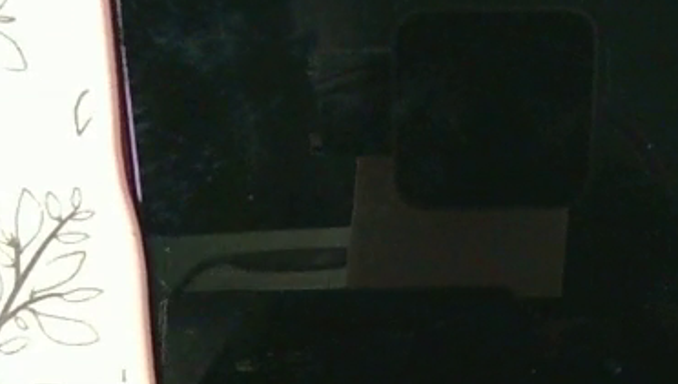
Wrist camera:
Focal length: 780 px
Input: How much distance separates the camera from point (440, 30) (inches)? Just the number.
Output: 3.4
Input: distance camera point (589, 368)
(in inches) Just the number.
Output: 3.5
Input: What's the distance from my viewpoint to point (441, 179) (inches)? Just the number.
Output: 3.5
Input: From where this photo was taken, how far away is point (8, 230) (inches)? Just the number.
Output: 4.0
Input: the depth at point (378, 88) (inches)? Just the number.
Output: 3.5
Input: Give me the depth of point (412, 66). (in inches) Just the number.
Output: 3.4
Input: Looking at this photo, what's the depth of point (662, 57) (inches)? Just the number.
Output: 3.3
Input: Estimate the real-world distance between point (662, 57) and point (8, 230). (in inches) Just the number.
Output: 3.1
